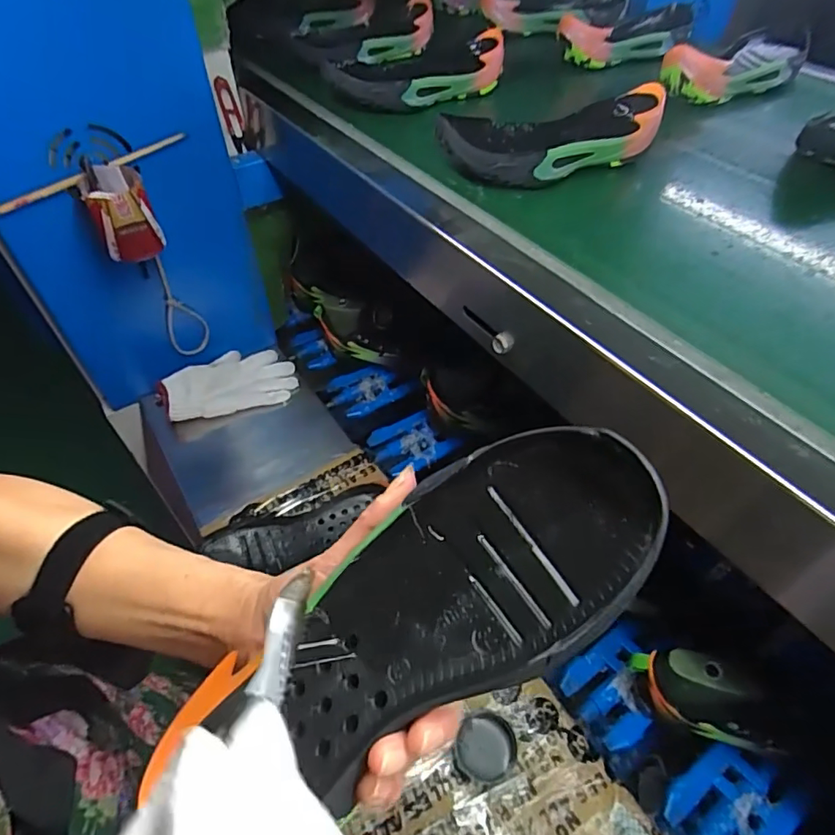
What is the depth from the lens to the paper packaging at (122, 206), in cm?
61.5
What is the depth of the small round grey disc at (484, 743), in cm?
51.3
